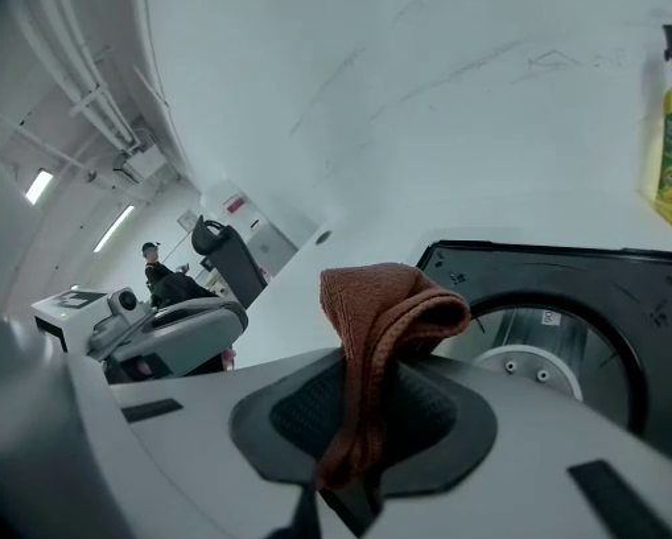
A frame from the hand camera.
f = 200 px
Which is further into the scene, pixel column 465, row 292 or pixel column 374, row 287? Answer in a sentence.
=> Seen from the camera, of pixel column 465, row 292 and pixel column 374, row 287 the further one is pixel column 465, row 292.
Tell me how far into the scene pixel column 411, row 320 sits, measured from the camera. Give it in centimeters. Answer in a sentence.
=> The estimated depth of pixel column 411, row 320 from the camera is 8.3 centimetres.
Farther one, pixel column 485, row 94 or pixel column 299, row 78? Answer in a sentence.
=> From the camera's viewpoint, the farther of pixel column 485, row 94 and pixel column 299, row 78 is pixel column 299, row 78.
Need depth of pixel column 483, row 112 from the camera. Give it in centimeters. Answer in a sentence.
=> Judging by eye, pixel column 483, row 112 is 17.2 centimetres from the camera.
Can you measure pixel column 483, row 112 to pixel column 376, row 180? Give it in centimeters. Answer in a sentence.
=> The estimated distance from pixel column 376, row 180 to pixel column 483, row 112 is 27.6 centimetres.
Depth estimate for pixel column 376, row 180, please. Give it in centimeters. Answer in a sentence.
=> From the viewpoint of this photo, pixel column 376, row 180 is 43.0 centimetres away.
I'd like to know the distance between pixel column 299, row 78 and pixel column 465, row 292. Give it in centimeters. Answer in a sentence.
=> A straight line from pixel column 299, row 78 to pixel column 465, row 292 would be 49.5 centimetres long.
